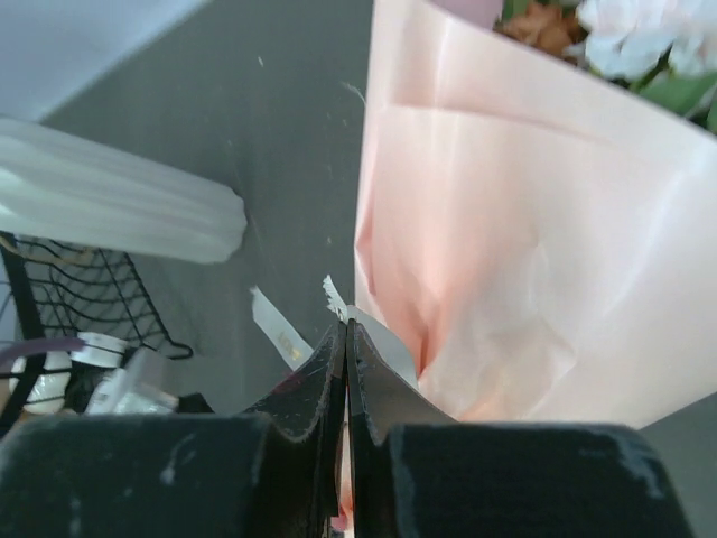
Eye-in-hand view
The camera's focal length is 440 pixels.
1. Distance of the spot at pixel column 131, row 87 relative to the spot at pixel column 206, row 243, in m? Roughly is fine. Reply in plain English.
Straight-line distance, the spot at pixel column 206, row 243 to the spot at pixel column 131, row 87: 0.34m.
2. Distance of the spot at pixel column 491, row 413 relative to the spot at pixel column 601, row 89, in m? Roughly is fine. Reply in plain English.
Straight-line distance, the spot at pixel column 601, row 89 to the spot at pixel column 491, row 413: 0.17m.
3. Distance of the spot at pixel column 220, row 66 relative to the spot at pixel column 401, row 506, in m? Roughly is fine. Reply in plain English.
Straight-line distance, the spot at pixel column 401, row 506 to the spot at pixel column 220, row 66: 0.55m.
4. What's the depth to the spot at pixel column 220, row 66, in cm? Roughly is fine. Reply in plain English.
The spot at pixel column 220, row 66 is at a depth of 49cm.
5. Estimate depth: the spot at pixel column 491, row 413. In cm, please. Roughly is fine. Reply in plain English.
From where the picture was taken, the spot at pixel column 491, row 413 is about 24cm away.
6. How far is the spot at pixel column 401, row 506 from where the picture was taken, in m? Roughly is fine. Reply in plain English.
The distance from the camera to the spot at pixel column 401, row 506 is 0.03m.
